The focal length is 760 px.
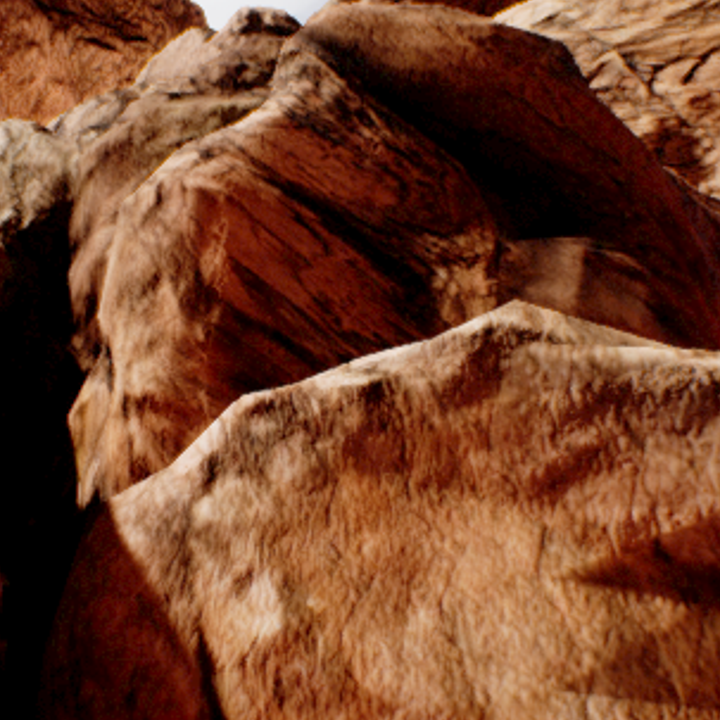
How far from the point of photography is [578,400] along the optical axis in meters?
4.97

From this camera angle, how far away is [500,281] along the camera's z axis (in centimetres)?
987

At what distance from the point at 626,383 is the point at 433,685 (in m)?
2.14

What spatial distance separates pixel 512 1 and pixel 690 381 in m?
65.5

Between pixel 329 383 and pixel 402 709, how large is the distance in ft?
7.24

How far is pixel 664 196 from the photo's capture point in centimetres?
1171

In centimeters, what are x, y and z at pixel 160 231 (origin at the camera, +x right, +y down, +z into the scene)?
(-227, -145, 834)

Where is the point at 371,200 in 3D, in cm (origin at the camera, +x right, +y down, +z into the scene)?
(10, -213, 1025)

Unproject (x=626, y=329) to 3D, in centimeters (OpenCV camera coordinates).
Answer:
(313, -37, 962)

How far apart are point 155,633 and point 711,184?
117ft

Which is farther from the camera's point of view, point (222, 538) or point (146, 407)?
point (146, 407)

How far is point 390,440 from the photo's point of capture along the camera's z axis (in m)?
5.31

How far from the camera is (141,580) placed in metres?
4.96

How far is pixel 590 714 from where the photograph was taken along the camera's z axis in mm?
4385

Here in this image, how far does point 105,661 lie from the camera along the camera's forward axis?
187 inches

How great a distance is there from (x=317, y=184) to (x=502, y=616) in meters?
6.54

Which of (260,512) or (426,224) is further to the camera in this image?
(426,224)

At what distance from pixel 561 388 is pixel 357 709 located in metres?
2.33

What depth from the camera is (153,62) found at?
17.4m

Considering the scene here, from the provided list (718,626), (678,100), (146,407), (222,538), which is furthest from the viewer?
(678,100)

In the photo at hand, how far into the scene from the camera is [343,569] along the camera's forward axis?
4905 mm

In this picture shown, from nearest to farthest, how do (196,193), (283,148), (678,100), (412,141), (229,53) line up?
(196,193) < (283,148) < (412,141) < (229,53) < (678,100)

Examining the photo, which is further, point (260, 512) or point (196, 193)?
point (196, 193)
